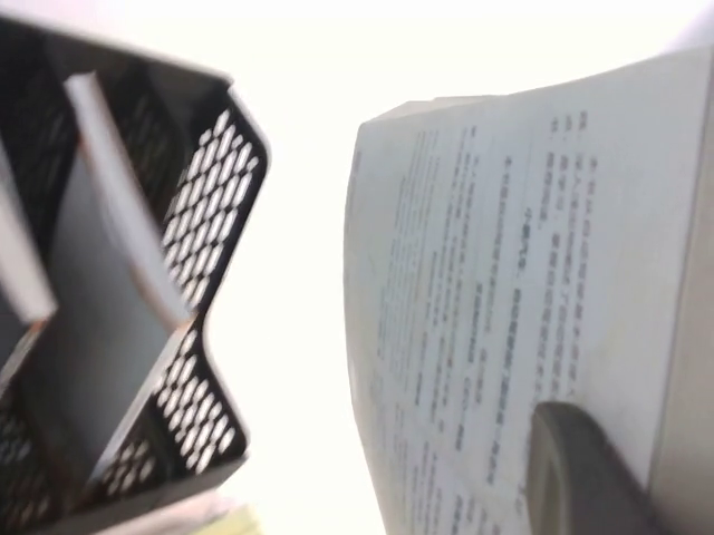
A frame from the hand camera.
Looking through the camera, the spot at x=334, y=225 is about 88.6 centimeters away.
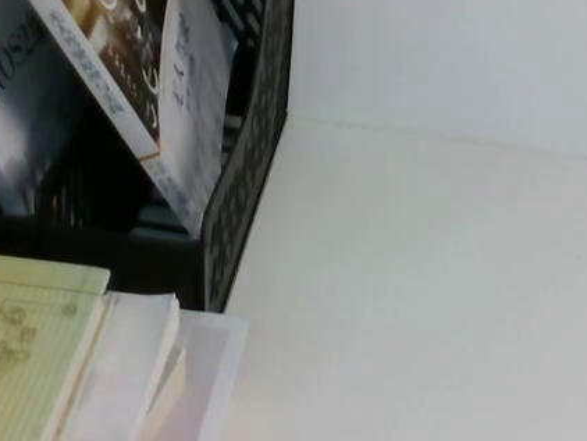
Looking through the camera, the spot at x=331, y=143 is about 62.7 centimeters away.
